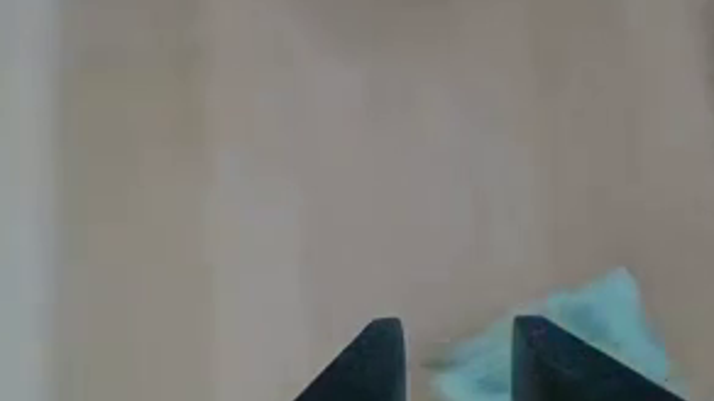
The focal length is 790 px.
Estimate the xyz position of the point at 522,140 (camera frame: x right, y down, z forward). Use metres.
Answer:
(0.044, -0.016, 0.212)

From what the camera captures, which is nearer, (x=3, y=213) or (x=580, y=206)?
(x=580, y=206)

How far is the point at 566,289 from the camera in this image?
20.4 centimetres

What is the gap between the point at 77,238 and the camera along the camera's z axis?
0.739 ft

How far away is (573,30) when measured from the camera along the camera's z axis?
0.706ft

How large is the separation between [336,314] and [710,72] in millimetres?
119

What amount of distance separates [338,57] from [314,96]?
0.043ft

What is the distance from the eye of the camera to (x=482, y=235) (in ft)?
0.687

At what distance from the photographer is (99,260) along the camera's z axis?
0.732ft

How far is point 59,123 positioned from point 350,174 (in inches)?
3.43

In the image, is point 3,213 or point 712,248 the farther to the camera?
point 3,213

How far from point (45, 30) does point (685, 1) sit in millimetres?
184

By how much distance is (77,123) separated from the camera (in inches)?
9.10

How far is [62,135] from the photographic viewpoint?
23.1cm

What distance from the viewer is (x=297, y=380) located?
0.210 meters

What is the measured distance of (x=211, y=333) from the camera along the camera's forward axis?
215 mm

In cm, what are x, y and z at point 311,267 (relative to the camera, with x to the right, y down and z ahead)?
(-1.2, 1.8, 21.4)

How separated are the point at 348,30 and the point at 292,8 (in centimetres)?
1.8

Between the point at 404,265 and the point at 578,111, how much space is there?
0.204ft

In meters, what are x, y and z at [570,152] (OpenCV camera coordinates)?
(0.057, -0.013, 0.210)

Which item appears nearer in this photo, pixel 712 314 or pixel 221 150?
pixel 712 314
